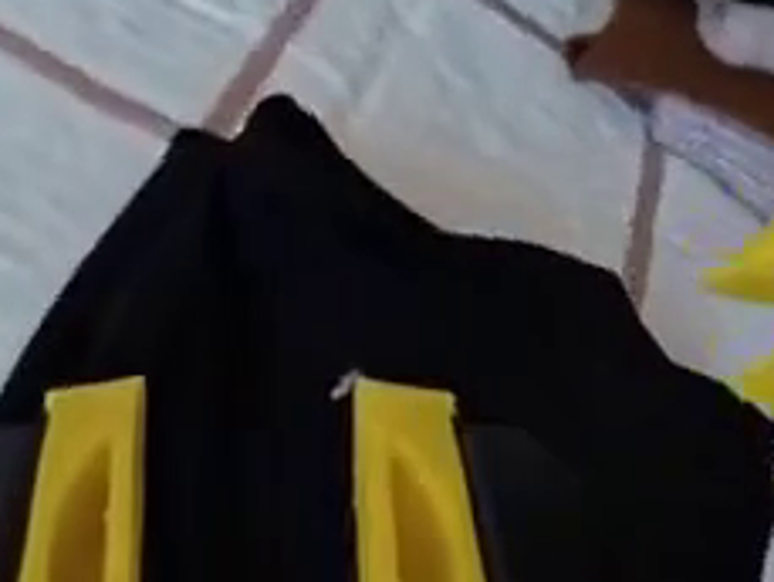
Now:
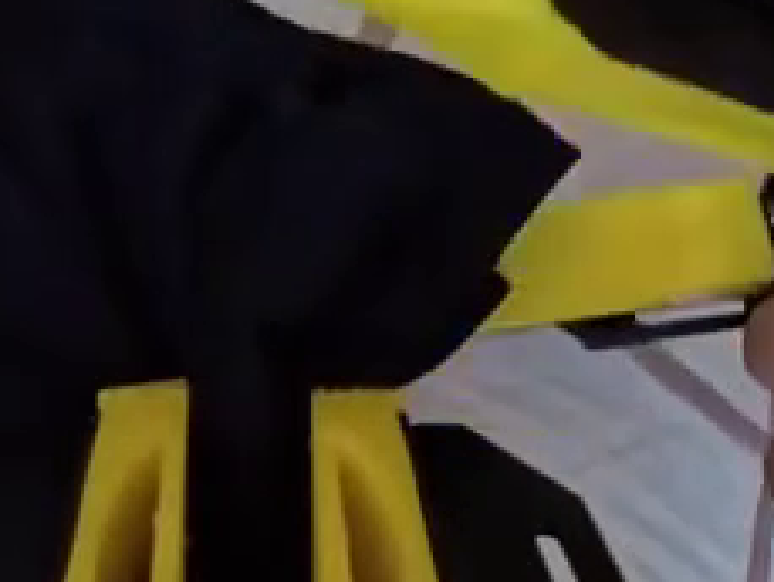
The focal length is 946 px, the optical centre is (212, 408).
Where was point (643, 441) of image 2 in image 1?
out of view
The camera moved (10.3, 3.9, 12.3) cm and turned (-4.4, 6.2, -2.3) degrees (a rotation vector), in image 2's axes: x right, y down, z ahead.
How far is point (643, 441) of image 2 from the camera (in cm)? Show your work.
Match in image 1: out of view, so can't triangulate
Depth by eye ≈ 29.0 cm
